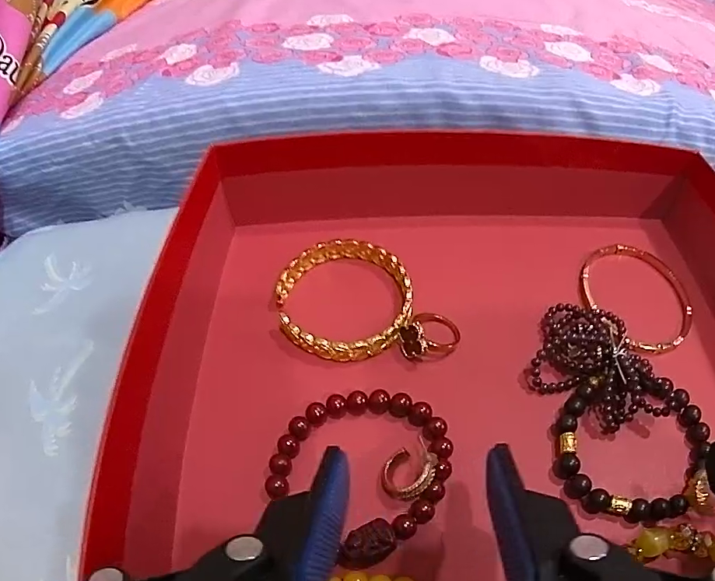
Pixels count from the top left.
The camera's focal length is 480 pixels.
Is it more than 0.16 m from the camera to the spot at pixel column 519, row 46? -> yes
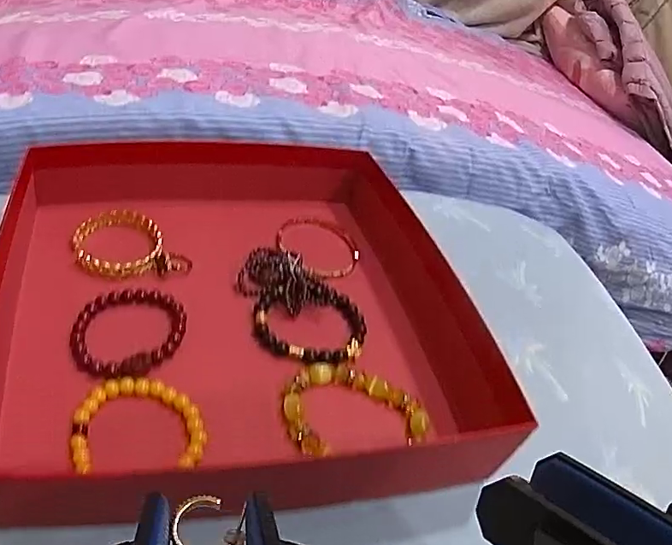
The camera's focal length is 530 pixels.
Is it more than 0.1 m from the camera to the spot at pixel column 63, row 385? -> yes
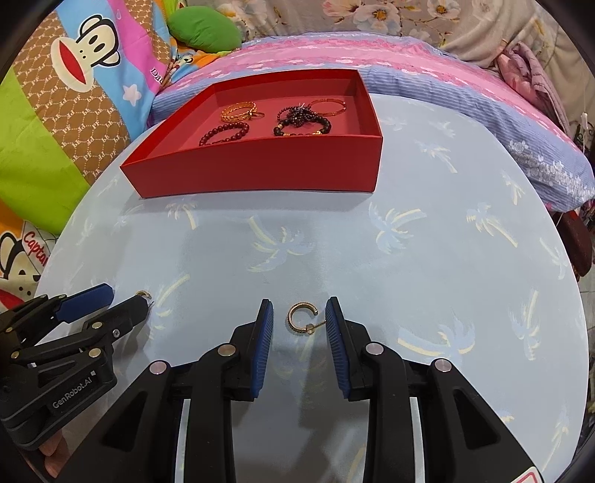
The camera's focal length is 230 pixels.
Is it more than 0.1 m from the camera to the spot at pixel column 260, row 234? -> yes
